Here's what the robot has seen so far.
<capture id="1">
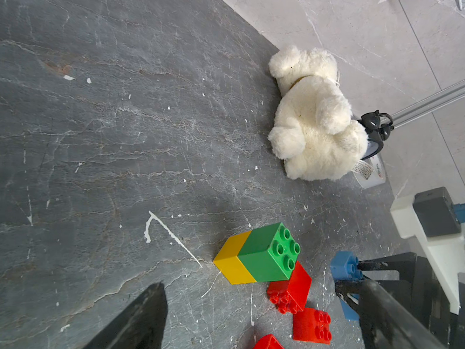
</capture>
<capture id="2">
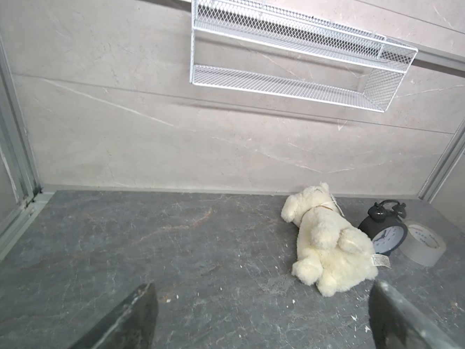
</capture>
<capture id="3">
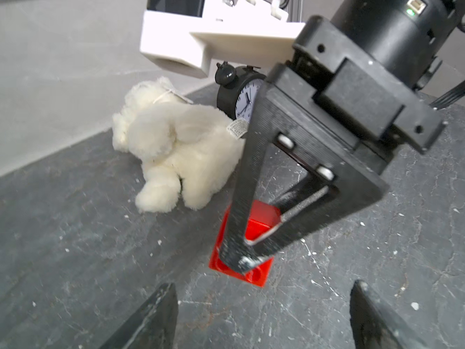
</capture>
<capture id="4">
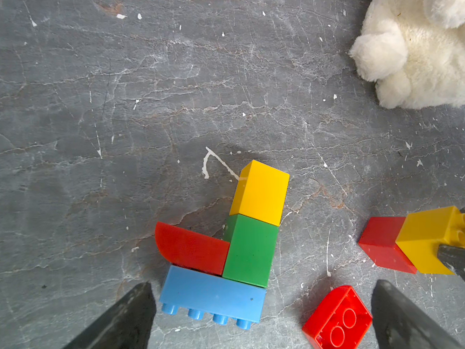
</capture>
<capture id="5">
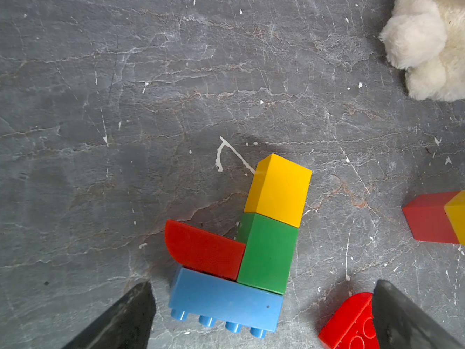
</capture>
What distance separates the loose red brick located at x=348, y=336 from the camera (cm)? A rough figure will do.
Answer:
16cm
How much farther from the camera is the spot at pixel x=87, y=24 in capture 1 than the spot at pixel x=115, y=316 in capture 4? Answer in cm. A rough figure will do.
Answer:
16cm
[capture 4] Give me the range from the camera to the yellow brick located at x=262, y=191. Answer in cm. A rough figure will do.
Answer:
17cm
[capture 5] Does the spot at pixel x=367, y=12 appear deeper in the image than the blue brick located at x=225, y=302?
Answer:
yes
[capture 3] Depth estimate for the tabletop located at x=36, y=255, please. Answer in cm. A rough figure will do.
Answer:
33cm
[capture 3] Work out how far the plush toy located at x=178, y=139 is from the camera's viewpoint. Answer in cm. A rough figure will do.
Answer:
30cm
